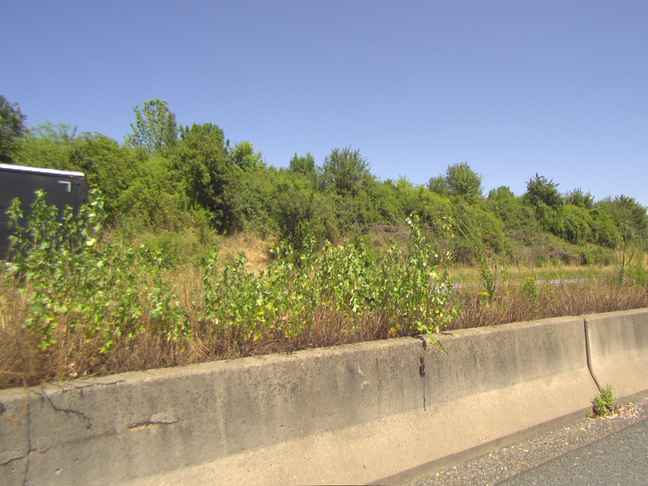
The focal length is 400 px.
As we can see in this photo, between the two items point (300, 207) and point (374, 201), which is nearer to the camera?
point (300, 207)

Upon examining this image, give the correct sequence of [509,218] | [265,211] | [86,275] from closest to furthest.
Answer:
[86,275]
[265,211]
[509,218]

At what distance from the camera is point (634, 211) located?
54.7 metres

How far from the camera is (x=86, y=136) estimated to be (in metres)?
23.7

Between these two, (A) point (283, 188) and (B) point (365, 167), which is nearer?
(A) point (283, 188)

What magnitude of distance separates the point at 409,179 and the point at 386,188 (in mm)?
4264

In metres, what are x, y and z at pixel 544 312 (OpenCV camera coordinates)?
(2.35, 0.71, 4.10)

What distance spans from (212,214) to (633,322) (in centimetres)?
2560

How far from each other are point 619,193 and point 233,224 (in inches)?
2232

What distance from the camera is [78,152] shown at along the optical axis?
76.7ft

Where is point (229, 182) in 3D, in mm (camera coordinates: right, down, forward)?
(-6422, -3944, 27563)

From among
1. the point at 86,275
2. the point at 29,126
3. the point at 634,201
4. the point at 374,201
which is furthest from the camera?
the point at 634,201

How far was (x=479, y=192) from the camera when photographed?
44.5 meters

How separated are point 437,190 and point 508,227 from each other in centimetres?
816

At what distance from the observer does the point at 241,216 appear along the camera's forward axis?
2876 centimetres

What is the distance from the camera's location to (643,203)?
54076 millimetres

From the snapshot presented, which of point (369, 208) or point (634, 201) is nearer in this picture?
point (369, 208)

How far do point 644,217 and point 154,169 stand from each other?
63360mm

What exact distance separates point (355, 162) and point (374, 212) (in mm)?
4956

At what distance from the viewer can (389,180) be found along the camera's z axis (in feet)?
123

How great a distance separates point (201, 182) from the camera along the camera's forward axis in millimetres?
27183

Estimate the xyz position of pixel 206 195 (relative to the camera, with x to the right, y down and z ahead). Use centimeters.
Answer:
(-787, -306, 2739)

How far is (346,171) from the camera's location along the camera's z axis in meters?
33.9
